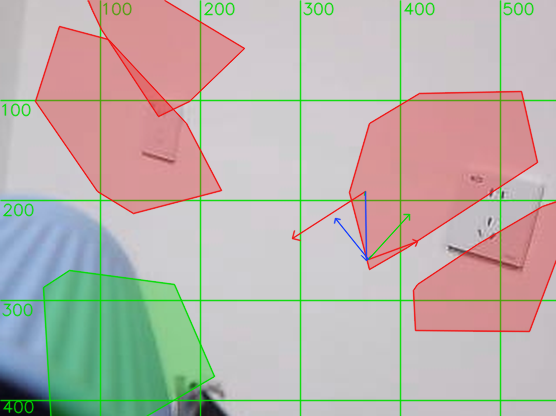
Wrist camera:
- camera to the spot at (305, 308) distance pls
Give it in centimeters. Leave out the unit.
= 97
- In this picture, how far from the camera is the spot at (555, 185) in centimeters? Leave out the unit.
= 80
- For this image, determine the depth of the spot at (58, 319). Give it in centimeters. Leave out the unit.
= 10
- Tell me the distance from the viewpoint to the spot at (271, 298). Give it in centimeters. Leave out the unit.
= 100
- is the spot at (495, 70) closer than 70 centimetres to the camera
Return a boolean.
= false
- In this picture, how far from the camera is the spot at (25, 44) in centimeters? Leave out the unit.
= 120
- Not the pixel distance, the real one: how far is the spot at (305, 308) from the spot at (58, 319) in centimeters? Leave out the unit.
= 88
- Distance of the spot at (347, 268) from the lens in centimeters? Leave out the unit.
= 94
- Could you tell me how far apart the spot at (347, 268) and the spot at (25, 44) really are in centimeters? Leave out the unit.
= 63
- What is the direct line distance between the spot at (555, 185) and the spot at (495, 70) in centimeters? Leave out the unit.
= 13
